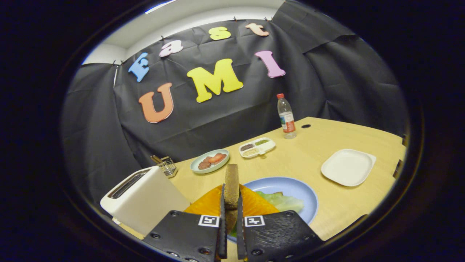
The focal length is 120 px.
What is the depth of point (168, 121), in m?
0.765
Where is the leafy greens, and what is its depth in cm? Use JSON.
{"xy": [285, 202], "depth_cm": 16.5}
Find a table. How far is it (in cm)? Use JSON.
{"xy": [312, 153], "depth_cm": 34.4}
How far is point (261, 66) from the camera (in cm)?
74.6
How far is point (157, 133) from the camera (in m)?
0.762
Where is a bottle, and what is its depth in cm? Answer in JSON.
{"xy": [286, 116], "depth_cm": 49.0}
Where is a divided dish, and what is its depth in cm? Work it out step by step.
Location: (257, 147)
Edges: (240, 154), (274, 141)
Span in pixels = sqrt((274 - 240)^2 + (154 - 141)^2) = 36 px
True span ≈ 17.0 cm
Depth = focal length * true span / span in pixels = 120 * 17.0 / 36 = 56.7 cm
